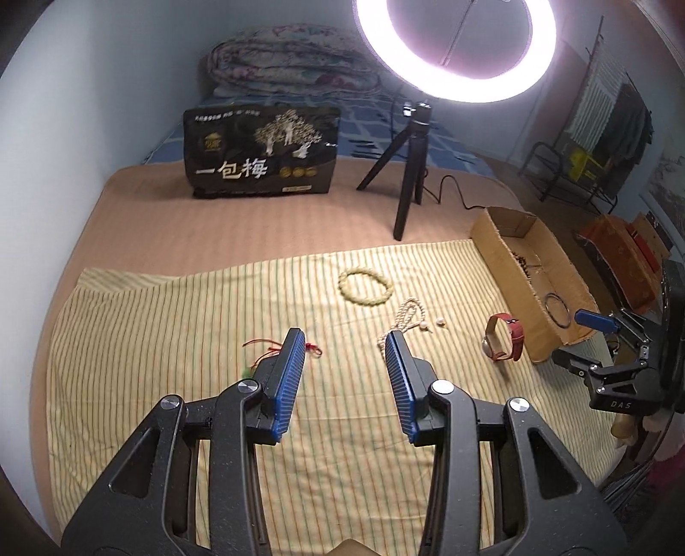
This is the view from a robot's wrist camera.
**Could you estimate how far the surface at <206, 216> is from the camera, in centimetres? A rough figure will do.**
The camera is 35 centimetres from the surface at <206, 216>.

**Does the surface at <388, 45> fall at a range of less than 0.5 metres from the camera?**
yes

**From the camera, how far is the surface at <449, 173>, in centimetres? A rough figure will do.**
Roughly 57 centimetres.

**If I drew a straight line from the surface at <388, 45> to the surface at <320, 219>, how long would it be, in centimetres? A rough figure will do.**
Best guess: 26 centimetres.

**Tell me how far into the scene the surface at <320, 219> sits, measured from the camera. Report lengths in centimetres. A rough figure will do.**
38 centimetres.

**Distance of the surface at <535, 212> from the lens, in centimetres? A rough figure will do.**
Roughly 129 centimetres from the viewpoint.

